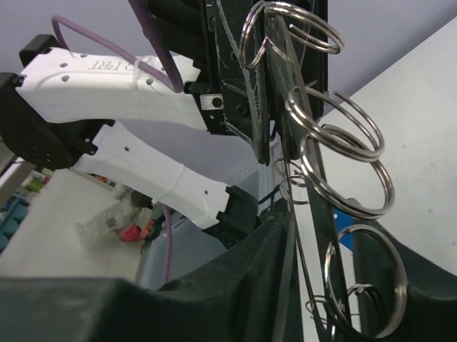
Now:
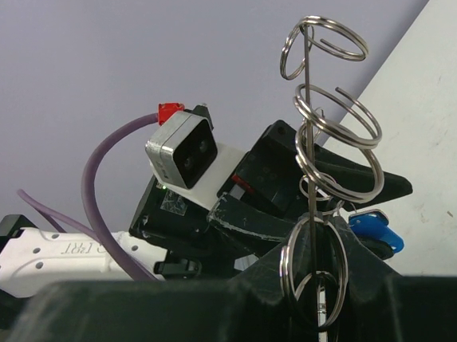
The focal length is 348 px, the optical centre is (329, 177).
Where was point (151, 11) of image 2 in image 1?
out of view
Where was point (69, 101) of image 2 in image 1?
out of view
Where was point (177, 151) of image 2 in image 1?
moved
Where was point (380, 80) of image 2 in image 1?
out of view
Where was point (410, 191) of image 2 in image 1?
moved
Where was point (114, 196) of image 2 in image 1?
hidden
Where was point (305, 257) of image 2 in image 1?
on the gripper
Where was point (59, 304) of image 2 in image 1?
on the gripper
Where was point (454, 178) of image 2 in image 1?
out of view
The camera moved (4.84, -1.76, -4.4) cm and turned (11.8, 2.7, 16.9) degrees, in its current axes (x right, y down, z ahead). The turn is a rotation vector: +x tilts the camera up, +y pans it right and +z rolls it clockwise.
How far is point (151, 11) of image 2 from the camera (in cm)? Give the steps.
Match in image 1: out of view, so can't triangulate
Depth ≈ 59.0 cm
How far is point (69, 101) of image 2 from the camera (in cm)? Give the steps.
Match in image 1: out of view, so can't triangulate
Depth ≈ 60.8 cm
